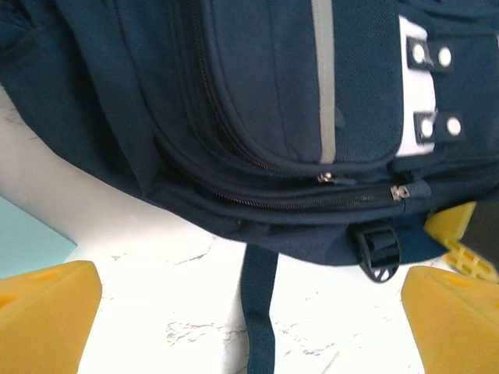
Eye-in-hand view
(1) If the black buckle at (380, 252) and the dark strap at (260, 312) swapped places, would the black buckle at (380, 252) end up farther left in the picture?
Solution: Yes
(2) Nudging the black buckle at (380, 252) sideways with fingers on its left side in the camera's view: away from the gripper or toward the gripper?
Solution: Away from the gripper
